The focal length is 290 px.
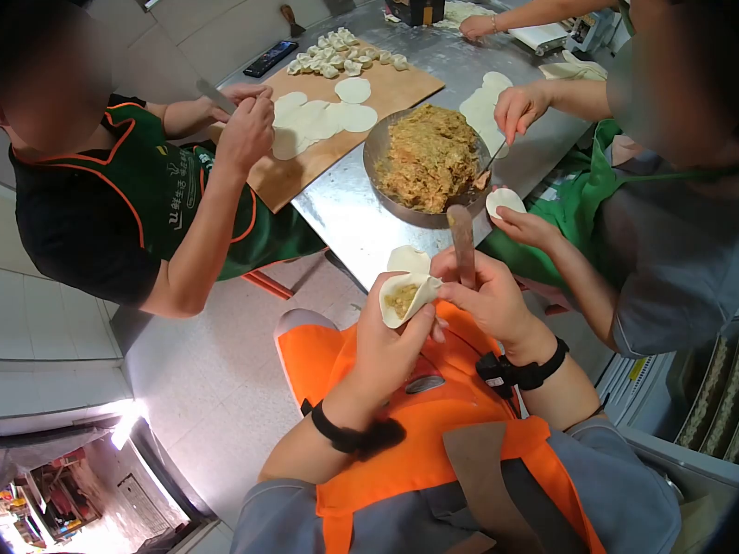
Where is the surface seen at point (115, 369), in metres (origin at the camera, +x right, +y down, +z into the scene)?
(-1.383, 0.495, 1.025)

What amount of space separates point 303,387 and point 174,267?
344 mm

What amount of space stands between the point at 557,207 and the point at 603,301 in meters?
0.262

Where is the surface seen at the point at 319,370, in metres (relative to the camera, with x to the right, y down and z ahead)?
(-0.104, 0.195, 0.566)

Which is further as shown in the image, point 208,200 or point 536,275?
point 536,275

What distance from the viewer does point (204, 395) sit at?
104.5 centimetres

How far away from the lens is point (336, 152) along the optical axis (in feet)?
1.673

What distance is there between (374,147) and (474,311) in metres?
0.345

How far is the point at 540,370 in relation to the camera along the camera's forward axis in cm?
28.1

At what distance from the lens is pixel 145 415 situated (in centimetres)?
100.1

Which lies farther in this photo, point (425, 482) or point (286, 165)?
point (286, 165)

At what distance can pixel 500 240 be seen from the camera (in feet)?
1.946

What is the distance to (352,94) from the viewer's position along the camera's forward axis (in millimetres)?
523

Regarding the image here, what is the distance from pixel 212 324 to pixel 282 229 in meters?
0.751

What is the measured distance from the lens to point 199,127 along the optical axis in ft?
1.468

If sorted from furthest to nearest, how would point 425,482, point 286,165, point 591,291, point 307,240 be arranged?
point 307,240 > point 286,165 > point 591,291 > point 425,482

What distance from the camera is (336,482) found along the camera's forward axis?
0.231 metres

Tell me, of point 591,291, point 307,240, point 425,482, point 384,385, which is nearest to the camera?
point 425,482

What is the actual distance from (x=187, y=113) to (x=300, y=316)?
546 millimetres

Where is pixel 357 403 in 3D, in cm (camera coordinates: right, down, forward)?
(-1.1, 13.3, 27.8)

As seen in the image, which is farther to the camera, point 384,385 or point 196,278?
point 196,278

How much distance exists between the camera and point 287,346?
2.010 feet

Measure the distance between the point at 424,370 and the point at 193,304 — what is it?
0.388 meters
